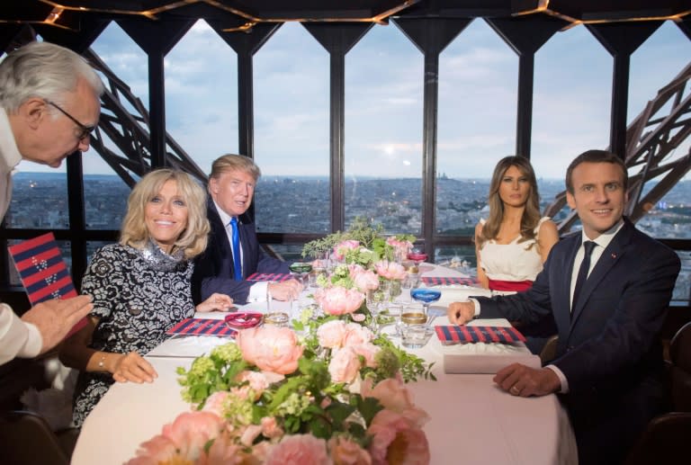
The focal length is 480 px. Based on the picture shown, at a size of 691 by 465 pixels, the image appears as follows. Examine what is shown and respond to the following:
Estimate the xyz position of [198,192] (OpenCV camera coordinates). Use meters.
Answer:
(-0.70, -0.19, 2.27)

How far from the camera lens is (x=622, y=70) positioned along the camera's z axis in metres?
4.53

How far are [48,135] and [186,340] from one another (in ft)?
2.75

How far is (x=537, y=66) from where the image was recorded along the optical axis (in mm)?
4605

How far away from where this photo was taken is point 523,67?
15.1 feet

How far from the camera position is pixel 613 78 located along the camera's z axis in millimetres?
4586

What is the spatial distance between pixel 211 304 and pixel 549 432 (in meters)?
1.57

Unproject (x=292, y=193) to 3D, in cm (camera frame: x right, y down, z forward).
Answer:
(-54, -40, 489)

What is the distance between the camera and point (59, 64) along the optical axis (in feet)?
5.06

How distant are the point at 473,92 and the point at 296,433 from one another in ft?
14.8

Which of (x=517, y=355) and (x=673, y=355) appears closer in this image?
(x=517, y=355)

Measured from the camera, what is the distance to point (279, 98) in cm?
477

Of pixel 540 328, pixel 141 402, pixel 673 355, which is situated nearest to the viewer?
pixel 141 402

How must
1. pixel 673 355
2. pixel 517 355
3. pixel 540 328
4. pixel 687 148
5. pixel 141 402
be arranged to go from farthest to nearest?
1. pixel 687 148
2. pixel 540 328
3. pixel 673 355
4. pixel 517 355
5. pixel 141 402

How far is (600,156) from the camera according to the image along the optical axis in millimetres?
1916

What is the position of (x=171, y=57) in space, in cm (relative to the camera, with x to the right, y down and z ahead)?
(-174, -175, 476)

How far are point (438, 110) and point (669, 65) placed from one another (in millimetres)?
2218

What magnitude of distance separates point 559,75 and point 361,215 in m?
2.36

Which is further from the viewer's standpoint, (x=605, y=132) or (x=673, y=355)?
(x=605, y=132)

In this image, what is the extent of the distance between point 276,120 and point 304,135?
0.32 m

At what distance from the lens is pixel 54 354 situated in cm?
197

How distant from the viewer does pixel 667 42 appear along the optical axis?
4.54 meters

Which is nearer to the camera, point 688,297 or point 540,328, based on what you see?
point 540,328
